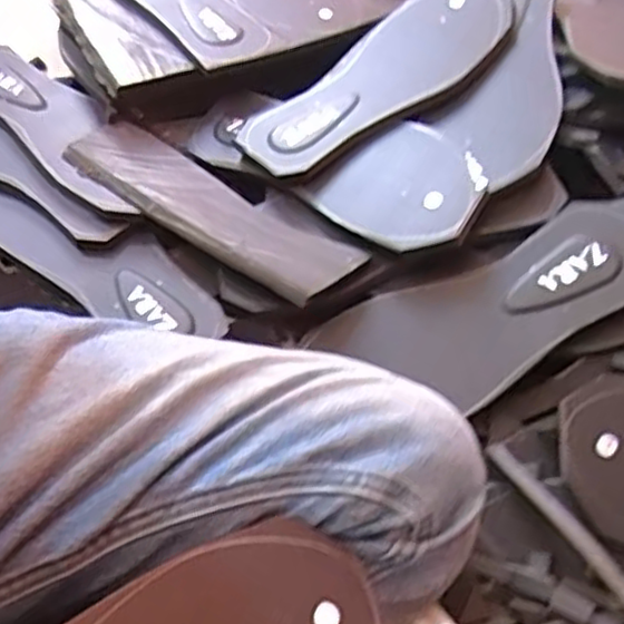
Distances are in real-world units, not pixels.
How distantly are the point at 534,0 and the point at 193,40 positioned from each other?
0.281 metres

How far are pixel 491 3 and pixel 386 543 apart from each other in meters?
0.463

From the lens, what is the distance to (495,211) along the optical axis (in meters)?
0.542

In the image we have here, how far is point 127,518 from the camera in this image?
355 mm

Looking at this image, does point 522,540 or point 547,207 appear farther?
point 547,207

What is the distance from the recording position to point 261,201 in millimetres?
586

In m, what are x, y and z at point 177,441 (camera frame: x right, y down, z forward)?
(-0.064, 0.061, 0.366)

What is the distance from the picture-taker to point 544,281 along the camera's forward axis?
51.5cm

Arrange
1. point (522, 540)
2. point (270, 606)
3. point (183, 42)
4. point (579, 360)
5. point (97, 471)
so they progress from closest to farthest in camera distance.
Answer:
point (270, 606), point (97, 471), point (522, 540), point (579, 360), point (183, 42)

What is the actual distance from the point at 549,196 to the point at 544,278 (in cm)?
6.6

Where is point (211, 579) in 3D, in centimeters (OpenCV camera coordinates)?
(-4.2, 10.8, 32.1)

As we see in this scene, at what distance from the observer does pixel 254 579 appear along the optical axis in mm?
329

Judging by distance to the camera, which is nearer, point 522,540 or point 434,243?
point 522,540

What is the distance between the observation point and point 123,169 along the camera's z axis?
23.10 inches

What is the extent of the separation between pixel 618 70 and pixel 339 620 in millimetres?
421

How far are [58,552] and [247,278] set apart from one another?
0.241 m

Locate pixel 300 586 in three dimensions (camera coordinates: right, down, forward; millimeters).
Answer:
(-6, 116, 338)

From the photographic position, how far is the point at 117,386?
0.385m

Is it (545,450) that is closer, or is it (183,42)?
(545,450)

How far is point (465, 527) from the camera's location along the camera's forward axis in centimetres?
37.8

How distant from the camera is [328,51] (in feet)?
2.117

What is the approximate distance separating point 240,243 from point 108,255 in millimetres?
101

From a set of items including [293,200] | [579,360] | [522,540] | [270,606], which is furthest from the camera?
[293,200]
